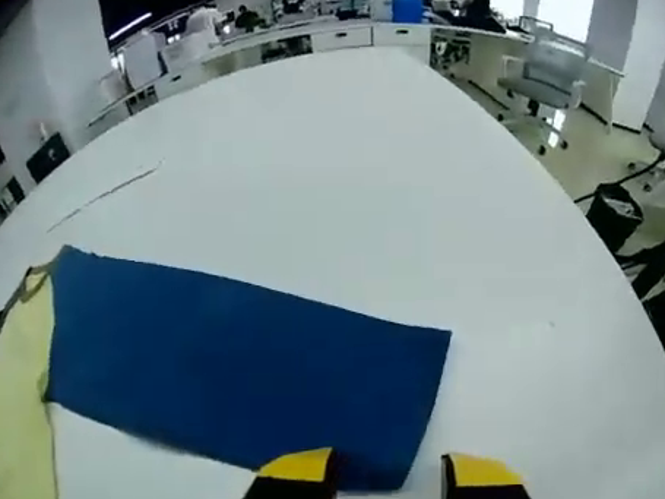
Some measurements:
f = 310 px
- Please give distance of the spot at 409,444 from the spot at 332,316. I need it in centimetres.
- 8.1 centimetres
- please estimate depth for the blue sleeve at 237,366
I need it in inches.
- It's 6.1 inches away.
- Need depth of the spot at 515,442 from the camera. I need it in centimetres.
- I'd say 10.7 centimetres.
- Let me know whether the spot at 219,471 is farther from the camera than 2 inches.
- yep
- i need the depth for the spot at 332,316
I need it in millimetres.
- That's 170 millimetres.
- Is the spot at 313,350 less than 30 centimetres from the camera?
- yep
